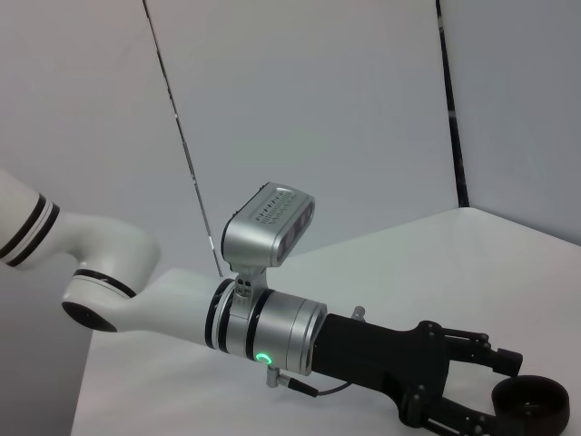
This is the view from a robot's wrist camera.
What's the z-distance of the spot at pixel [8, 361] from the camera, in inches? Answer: 30.1 inches.
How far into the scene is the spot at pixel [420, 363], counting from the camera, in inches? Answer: 15.1 inches.
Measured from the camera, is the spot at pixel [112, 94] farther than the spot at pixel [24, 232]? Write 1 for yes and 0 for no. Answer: 1
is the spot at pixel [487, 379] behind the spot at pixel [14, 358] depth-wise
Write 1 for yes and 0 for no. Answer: 0
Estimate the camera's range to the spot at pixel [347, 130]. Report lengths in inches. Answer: 32.6 inches.
